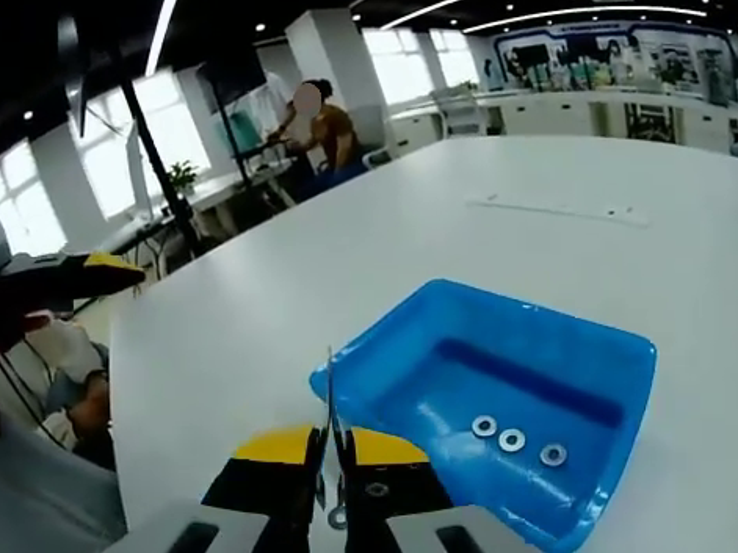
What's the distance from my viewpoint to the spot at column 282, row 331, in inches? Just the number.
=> 13.0
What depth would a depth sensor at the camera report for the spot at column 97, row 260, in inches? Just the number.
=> 6.6
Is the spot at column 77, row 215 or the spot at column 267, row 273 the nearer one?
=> spot at column 267, row 273
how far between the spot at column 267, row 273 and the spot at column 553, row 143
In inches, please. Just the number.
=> 31.0
